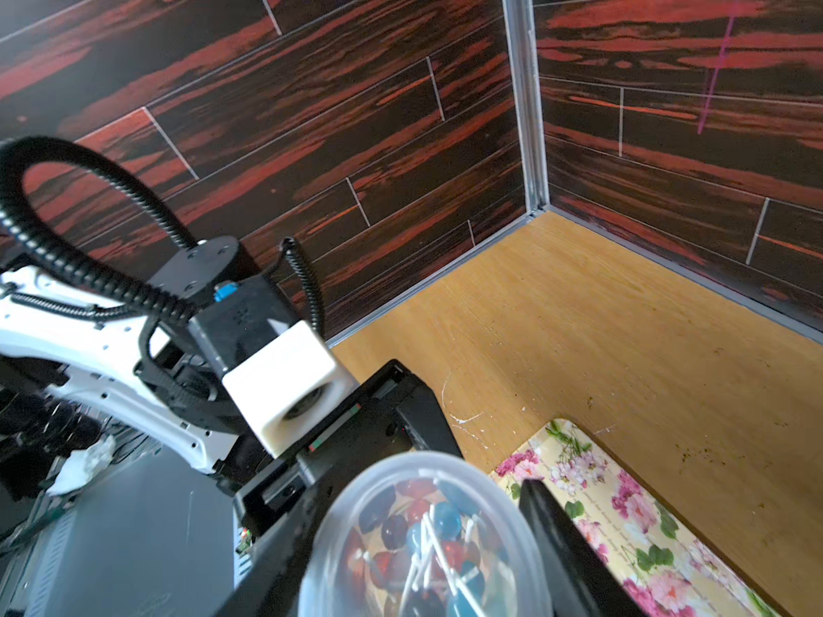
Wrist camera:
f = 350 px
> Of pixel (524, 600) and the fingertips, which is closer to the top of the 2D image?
the fingertips
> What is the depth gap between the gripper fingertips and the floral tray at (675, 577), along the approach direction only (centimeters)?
13.7
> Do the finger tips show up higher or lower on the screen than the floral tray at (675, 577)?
higher
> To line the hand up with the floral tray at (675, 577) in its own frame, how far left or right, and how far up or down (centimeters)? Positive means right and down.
(26.0, 29.7)
